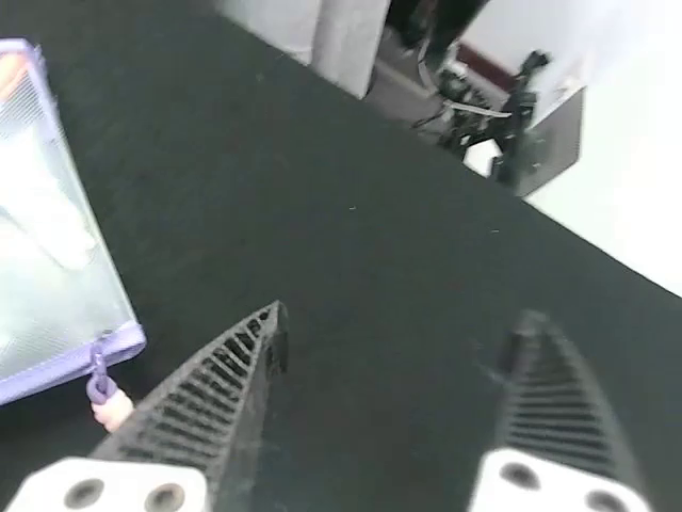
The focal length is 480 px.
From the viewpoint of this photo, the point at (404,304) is 0.348m away.
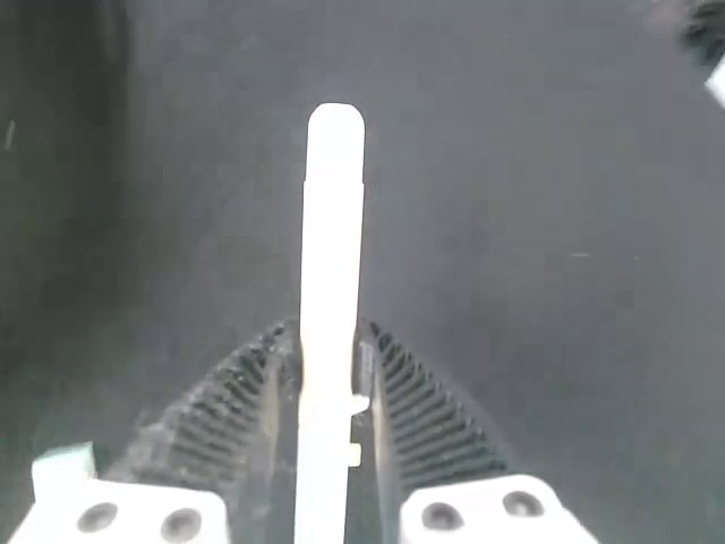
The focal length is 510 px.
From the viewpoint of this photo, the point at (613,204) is 0.265m away.
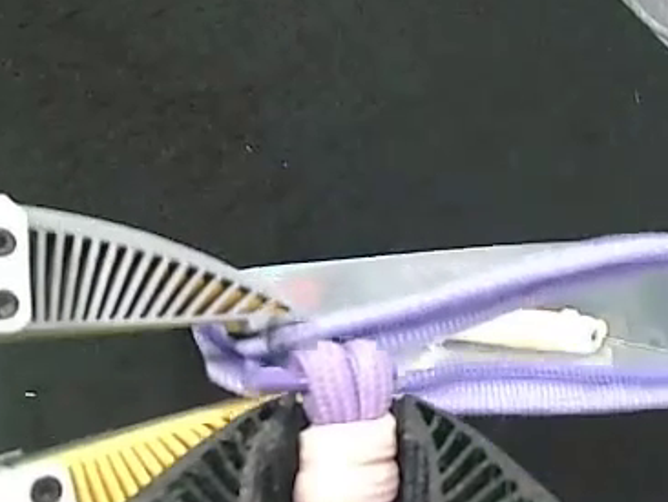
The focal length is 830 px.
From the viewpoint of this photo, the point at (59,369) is 0.339m away.
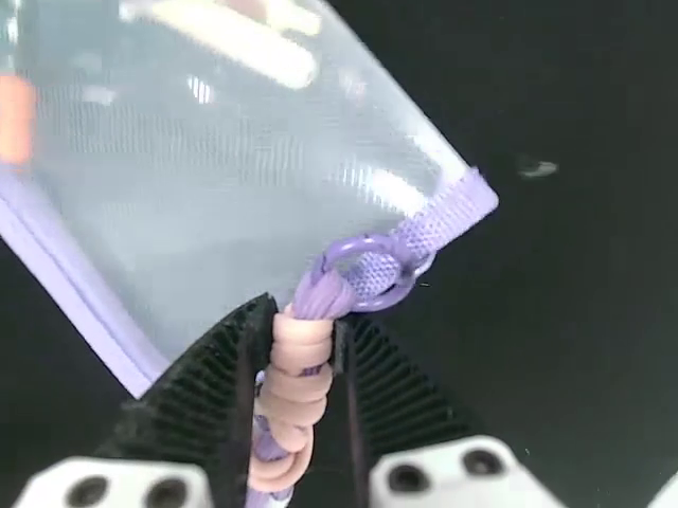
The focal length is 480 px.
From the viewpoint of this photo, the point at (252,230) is 0.193m away.
